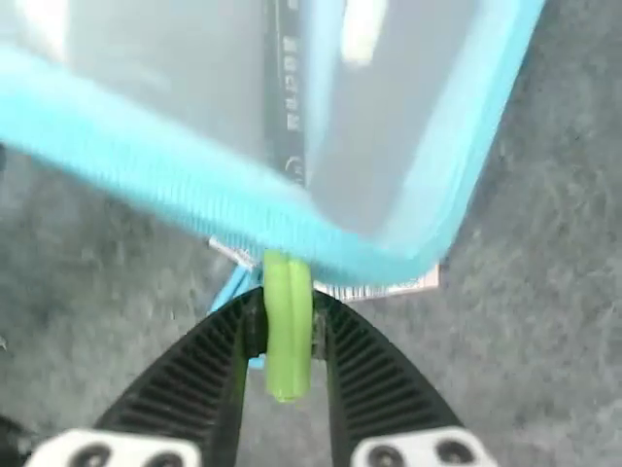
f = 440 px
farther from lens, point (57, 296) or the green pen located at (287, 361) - Point (57, 296)
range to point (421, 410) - 9 centimetres
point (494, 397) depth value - 25 centimetres
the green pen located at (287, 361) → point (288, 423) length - 15 centimetres
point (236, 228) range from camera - 12 centimetres
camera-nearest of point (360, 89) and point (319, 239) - Point (319, 239)
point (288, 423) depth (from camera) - 25 centimetres
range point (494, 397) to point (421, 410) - 19 centimetres
